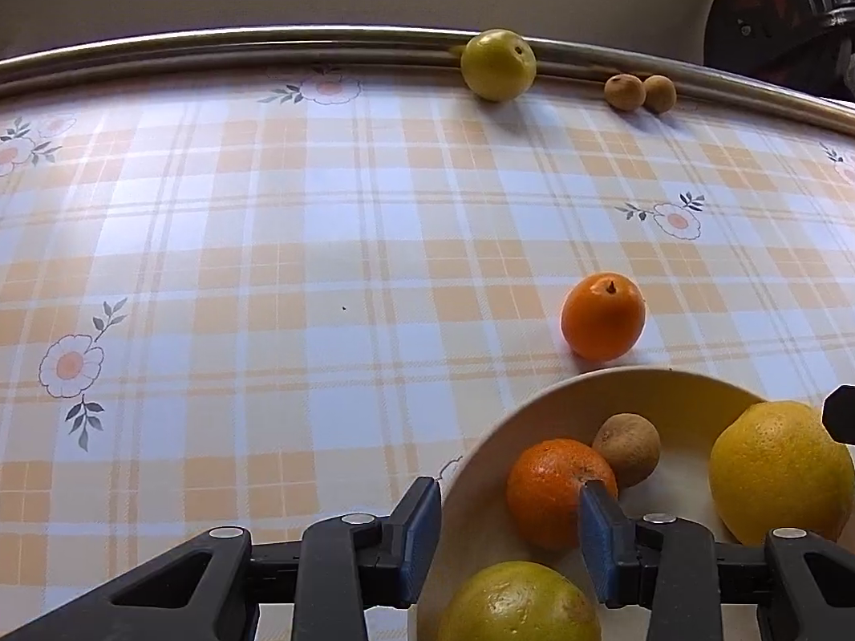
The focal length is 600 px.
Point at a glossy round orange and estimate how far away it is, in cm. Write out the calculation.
Location: (546, 480)
Edges: (519, 534), (590, 448)
Apparent size = sqrt((590 - 519)**2 + (534 - 448)**2) = 112 px
True size ~ 3.6 cm
Depth = focal length * true size / apparent size = 600 * 3.6 / 112 = 19.3 cm
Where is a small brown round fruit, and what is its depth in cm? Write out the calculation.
Location: (626, 440)
Edges: (610, 418), (649, 475)
Apparent size = sqrt((649 - 610)**2 + (475 - 418)**2) = 69 px
True size ~ 2.5 cm
Depth = focal length * true size / apparent size = 600 * 2.5 / 69 = 21.7 cm
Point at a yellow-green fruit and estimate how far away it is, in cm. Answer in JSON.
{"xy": [497, 63], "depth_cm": 33.7}
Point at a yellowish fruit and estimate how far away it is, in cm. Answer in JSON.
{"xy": [778, 468], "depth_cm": 19.2}
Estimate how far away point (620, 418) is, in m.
0.217
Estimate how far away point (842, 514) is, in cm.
19.2
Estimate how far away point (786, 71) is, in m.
1.085
